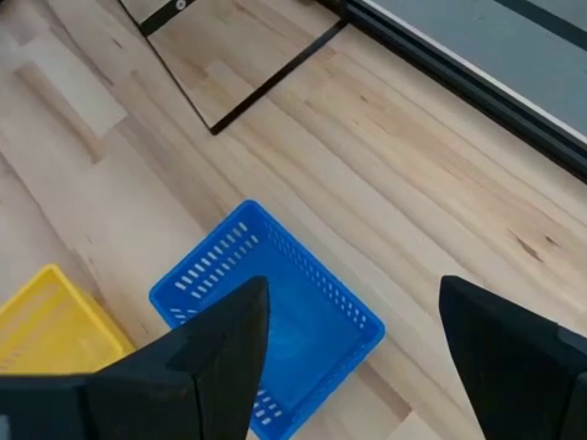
Operator: Relative to the camera, is the spot at pixel 571,208 farther off than the spot at pixel 443,35? Return a boolean.
Robot: False
Operator: How far back from the spot at pixel 295,376 is the spot at pixel 342,130 along the optical axis? No need to be exact.
Robot: About 8 centimeters.
Operator: The spot at pixel 313,419 closer than 40 centimeters to the lens? Return a boolean.
Robot: True
Operator: Is the spot at pixel 524,351 nearer the camera than the spot at pixel 21,132, or is it the reverse?
Robot: The spot at pixel 524,351.
Operator: Determine the distance from the spot at pixel 21,132 to the spot at pixel 443,35. No need to be exact.
Robot: About 139 centimeters.
